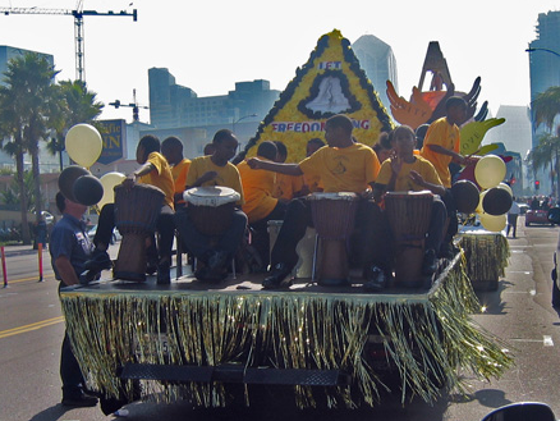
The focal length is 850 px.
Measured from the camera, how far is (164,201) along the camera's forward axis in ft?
21.9

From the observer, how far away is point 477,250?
14.5 meters

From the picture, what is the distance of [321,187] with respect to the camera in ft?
23.8

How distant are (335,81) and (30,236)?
130 ft

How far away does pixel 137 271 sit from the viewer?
6.41 m

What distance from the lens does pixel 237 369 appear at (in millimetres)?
5548

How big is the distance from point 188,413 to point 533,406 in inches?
185

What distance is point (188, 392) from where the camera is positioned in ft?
19.9

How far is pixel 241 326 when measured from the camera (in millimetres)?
5719

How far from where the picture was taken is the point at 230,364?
5642 mm

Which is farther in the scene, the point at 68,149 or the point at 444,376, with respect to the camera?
the point at 68,149

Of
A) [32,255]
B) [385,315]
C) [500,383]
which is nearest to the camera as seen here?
[385,315]

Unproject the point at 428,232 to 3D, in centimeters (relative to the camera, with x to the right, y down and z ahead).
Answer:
(113, 16, 639)

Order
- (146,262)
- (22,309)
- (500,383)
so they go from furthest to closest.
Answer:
(22,309)
(500,383)
(146,262)

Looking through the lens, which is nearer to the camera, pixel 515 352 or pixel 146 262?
pixel 146 262

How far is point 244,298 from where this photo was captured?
5688 millimetres

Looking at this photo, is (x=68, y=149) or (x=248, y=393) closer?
(x=248, y=393)

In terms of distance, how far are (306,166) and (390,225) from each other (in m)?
1.14

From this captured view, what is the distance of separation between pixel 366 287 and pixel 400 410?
138 centimetres

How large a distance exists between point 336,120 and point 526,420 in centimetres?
466

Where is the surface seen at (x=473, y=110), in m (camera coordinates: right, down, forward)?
(3.05, -1.57, 13.40)

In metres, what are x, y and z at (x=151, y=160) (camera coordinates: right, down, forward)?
(-1.10, -0.42, 7.44)

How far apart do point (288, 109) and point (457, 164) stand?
9.99 ft
